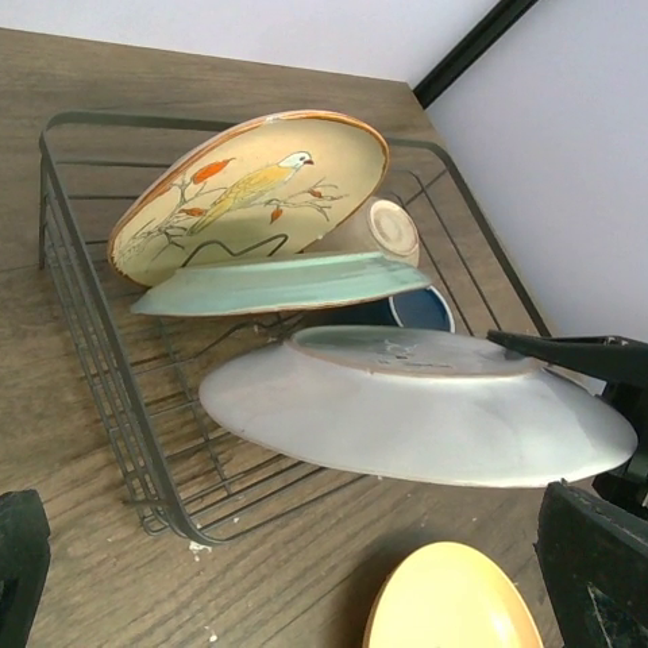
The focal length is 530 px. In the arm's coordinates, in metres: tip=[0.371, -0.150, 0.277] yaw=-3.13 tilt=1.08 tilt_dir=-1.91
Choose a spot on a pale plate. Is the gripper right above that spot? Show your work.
Pale plate: at (405, 404)
Going straight down, the gripper lands at: (32, 605)
Offset right in the picture ≈ 0.086 m
Offset up in the picture ≈ 0.061 m
Picture right, in the arm's axes = (cos(yaw), sin(yaw)) = (cos(-3.13), sin(-3.13)) = (-1.000, -0.012)
Picture up, in the arm's axes = (-sin(yaw), cos(yaw)) = (0.012, -1.000)
Move = offset right · picture right + offset up · picture up = 0.086 · (-1.000, -0.012) + 0.061 · (0.012, -1.000) = (-0.085, -0.062) m
Target = tip + move = (0.371, -0.150) + (-0.085, -0.062) = (0.286, -0.212) m
Distance to move = √((-0.085)² + (-0.062)²) = 0.105 m
Lined up (within 0.02 m)? 0.105 ≥ 0.02, so no
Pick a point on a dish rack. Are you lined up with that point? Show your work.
Dish rack: at (200, 482)
Going straight down, the gripper lands at: (32, 605)
Offset right in the picture ≈ 0.092 m
Offset up in the picture ≈ 0.080 m
Picture right, in the arm's axes = (cos(yaw), sin(yaw)) = (cos(-3.13), sin(-3.13)) = (-1.000, -0.012)
Picture up, in the arm's axes = (-sin(yaw), cos(yaw)) = (0.012, -1.000)
Move = offset right · picture right + offset up · picture up = 0.092 · (-1.000, -0.012) + 0.080 · (0.012, -1.000) = (-0.091, -0.081) m
Target = tip + move = (0.371, -0.150) + (-0.091, -0.081) = (0.280, -0.231) m
Distance to move = √((-0.091)² + (-0.081)²) = 0.122 m
Lined up (within 0.02 m)? 0.122 ≥ 0.02, so no
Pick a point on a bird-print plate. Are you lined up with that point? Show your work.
Bird-print plate: at (276, 181)
Going straight down, the gripper lands at: (32, 605)
Offset right in the picture ≈ 0.077 m
Offset up in the picture ≈ 0.251 m
Picture right, in the arm's axes = (cos(yaw), sin(yaw)) = (cos(-3.13), sin(-3.13)) = (-1.000, -0.012)
Picture up, in the arm's axes = (-sin(yaw), cos(yaw)) = (0.012, -1.000)
Move = offset right · picture right + offset up · picture up = 0.077 · (-1.000, -0.012) + 0.251 · (0.012, -1.000) = (-0.074, -0.252) m
Target = tip + move = (0.371, -0.150) + (-0.074, -0.252) = (0.297, -0.402) m
Distance to move = √((-0.074)² + (-0.252)²) = 0.263 m
Lined up (within 0.02 m)? 0.263 ≥ 0.02, so no
